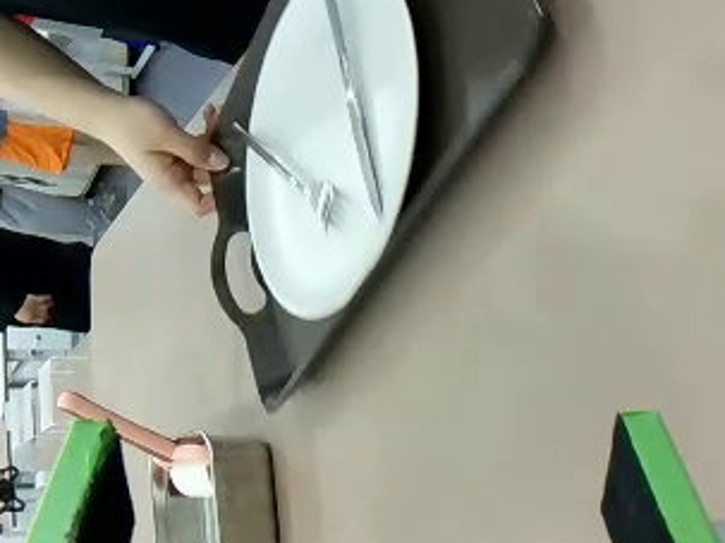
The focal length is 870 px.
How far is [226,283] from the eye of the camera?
79.0cm

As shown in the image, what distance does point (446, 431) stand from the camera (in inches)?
19.46

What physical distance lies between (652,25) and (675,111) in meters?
0.044

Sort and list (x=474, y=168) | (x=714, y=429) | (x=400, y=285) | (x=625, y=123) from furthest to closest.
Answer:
1. (x=400, y=285)
2. (x=474, y=168)
3. (x=625, y=123)
4. (x=714, y=429)

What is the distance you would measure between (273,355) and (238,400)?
121 millimetres

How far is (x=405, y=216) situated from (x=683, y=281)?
193 mm

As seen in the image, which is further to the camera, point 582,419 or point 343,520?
point 343,520

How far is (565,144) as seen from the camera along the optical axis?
0.419 metres

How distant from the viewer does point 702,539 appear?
102 mm

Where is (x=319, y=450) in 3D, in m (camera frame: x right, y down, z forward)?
(-0.032, 0.132, 0.629)

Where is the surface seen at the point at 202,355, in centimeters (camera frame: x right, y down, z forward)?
(-16.0, 8.5, 85.6)

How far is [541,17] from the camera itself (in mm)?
411

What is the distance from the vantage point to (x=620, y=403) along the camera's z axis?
37.7 centimetres

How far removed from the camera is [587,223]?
40.4cm

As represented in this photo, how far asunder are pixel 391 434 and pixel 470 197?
0.532ft

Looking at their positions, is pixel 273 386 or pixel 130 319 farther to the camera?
pixel 130 319

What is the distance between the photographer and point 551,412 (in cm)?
41.7

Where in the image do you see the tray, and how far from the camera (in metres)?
(484, 27), 0.447 metres
